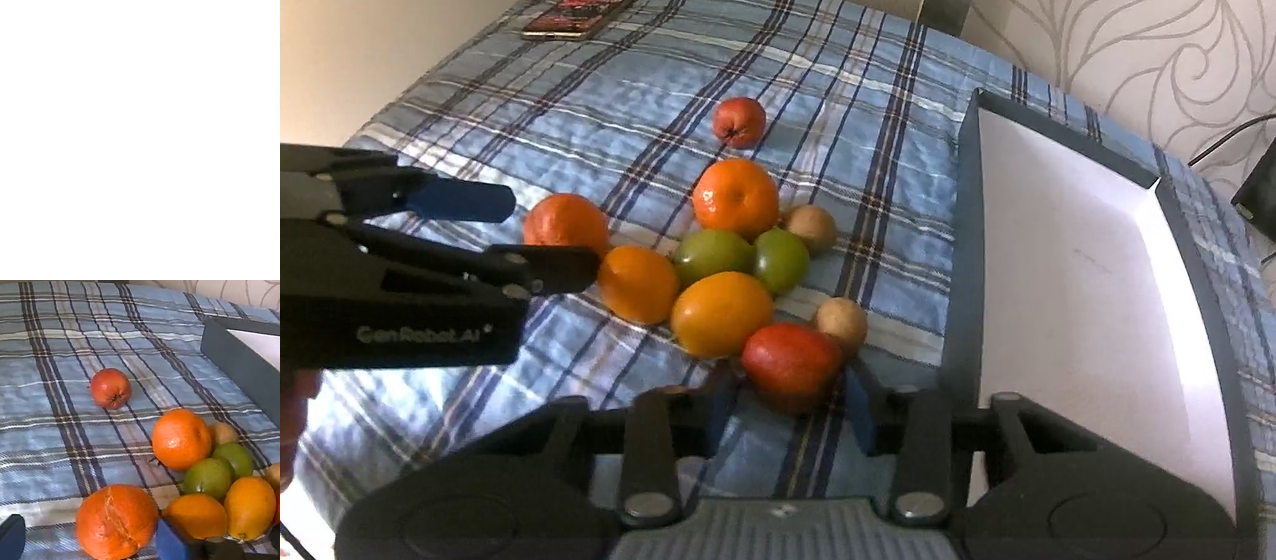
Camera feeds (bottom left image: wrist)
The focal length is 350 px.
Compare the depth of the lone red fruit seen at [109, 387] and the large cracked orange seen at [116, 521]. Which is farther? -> the lone red fruit
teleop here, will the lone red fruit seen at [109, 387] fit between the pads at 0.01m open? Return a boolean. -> false
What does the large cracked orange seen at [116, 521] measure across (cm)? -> 4.0cm
